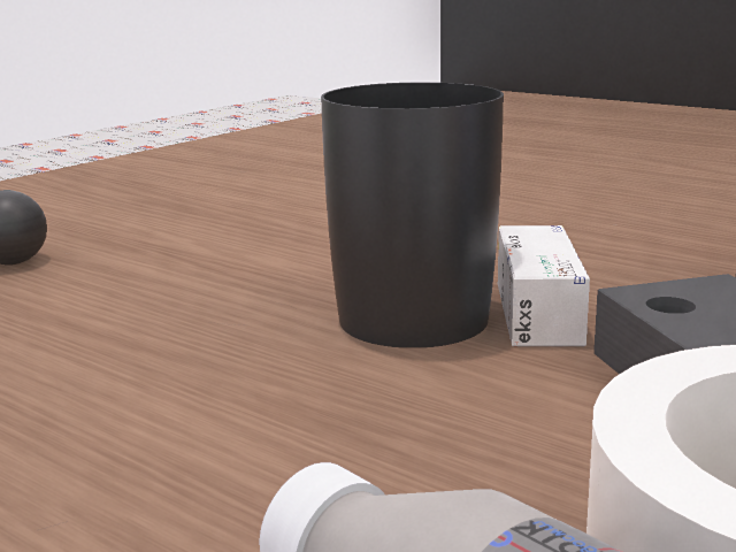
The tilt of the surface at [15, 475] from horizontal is 0°.
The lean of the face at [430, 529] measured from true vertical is 72°.
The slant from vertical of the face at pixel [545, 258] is 90°.
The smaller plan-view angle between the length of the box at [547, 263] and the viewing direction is 3°.
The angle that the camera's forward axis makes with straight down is 71°.
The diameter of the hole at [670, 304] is 2 cm.
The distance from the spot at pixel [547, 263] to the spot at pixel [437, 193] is 6 cm.
